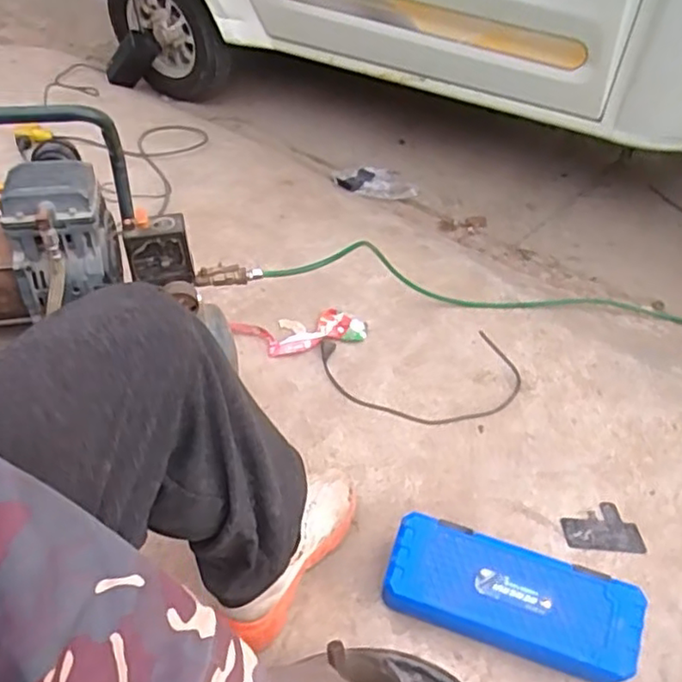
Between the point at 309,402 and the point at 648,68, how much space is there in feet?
3.141

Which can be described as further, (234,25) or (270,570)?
(234,25)

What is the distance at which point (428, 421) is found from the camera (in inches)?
42.82

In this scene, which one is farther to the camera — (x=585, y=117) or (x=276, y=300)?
(x=585, y=117)

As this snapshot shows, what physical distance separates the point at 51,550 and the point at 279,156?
5.089 feet

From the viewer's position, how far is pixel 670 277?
1.489 m

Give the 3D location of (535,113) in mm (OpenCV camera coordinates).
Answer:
(456, -533, 1499)

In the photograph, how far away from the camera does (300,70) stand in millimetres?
1738

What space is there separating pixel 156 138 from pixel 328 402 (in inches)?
40.28

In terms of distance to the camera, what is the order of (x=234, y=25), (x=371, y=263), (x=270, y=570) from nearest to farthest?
(x=270, y=570) → (x=371, y=263) → (x=234, y=25)

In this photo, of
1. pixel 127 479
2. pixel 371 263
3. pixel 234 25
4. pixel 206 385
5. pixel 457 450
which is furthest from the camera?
pixel 234 25

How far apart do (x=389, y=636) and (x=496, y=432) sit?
15.96 inches

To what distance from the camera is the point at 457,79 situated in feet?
4.977

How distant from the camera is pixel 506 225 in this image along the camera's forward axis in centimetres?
161.3

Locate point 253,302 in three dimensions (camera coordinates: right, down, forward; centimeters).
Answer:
(-17.4, -7.7, 126.0)

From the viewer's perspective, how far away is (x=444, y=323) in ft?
4.206

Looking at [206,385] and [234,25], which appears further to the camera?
[234,25]

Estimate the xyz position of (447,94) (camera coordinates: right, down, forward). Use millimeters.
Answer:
(266, -615, 1587)

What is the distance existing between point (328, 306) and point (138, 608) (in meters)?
0.943

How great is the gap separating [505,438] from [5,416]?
33.07 inches

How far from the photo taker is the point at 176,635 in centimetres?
39.2

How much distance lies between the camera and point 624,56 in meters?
1.286

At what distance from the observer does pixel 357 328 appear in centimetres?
122.3
